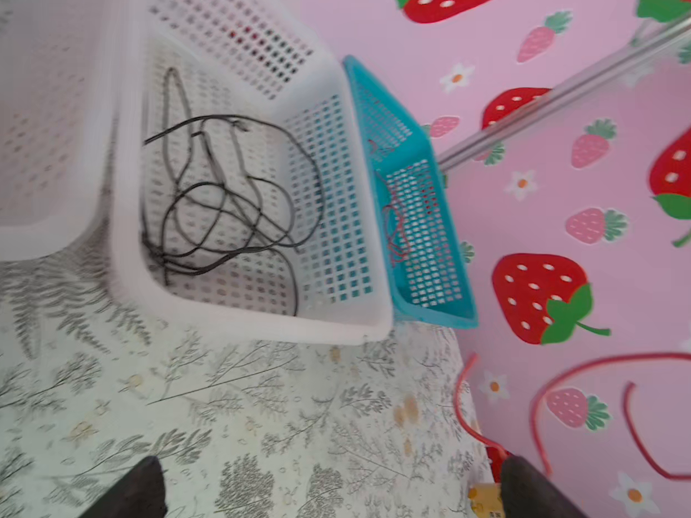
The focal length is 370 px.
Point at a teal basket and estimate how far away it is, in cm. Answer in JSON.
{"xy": [423, 254], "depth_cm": 63.9}
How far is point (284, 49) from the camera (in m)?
0.442
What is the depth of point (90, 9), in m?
0.237
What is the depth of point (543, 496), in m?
0.077
